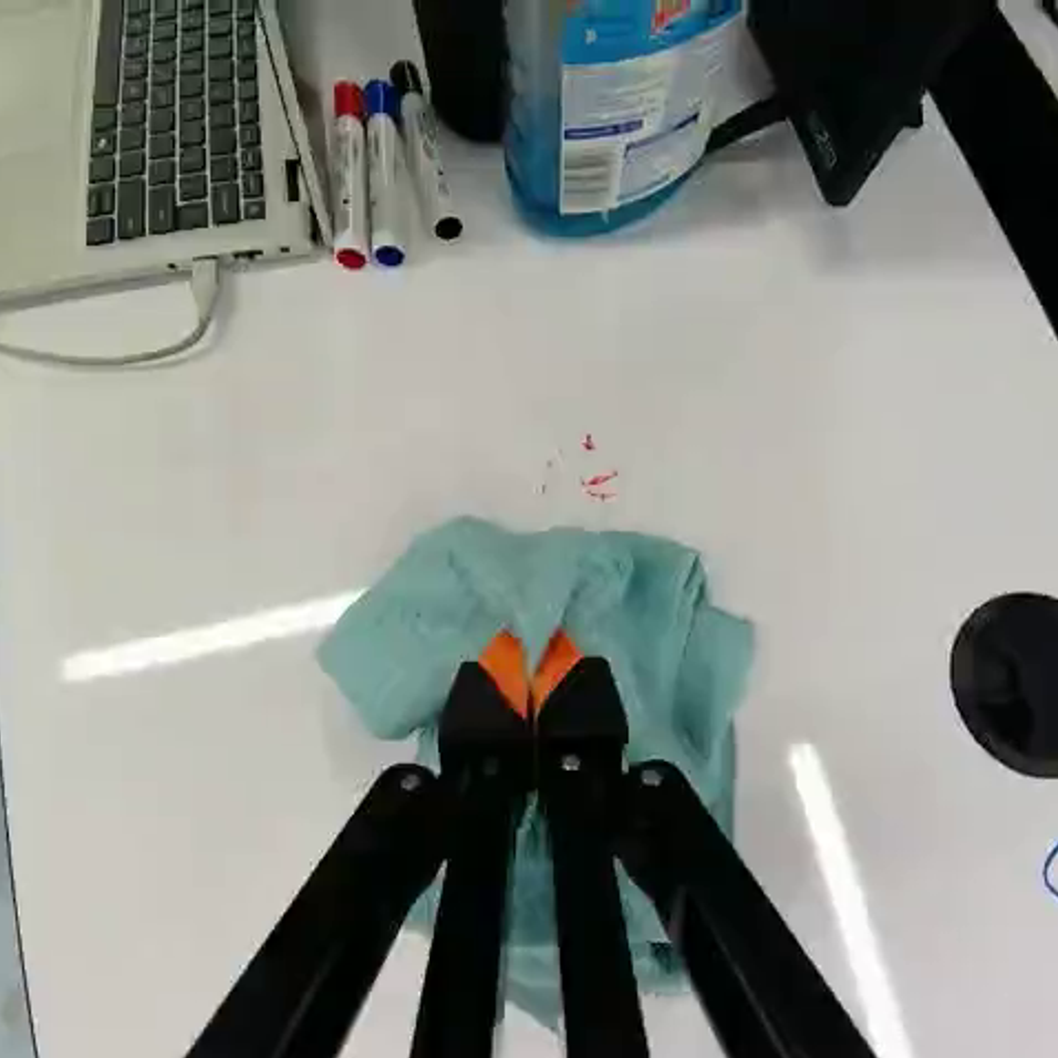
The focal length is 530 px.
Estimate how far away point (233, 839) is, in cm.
24.5
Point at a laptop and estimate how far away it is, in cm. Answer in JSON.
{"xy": [27, 191], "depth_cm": 30.3}
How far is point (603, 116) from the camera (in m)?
0.237
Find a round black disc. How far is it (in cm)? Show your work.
Position in the image: (1036, 689)
Opposite edges: (1036, 594), (1036, 778)
Size in the image = 778 - 594 = 184 px
Actual size ≈ 9.0 cm
Distance = focal length * actual size / size in the image = 530 * 9.0 / 184 = 25.9 cm
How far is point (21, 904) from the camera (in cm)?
23.9
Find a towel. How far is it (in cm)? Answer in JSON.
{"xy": [415, 631], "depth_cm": 19.5}
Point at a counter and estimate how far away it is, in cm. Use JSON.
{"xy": [249, 485], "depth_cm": 28.0}
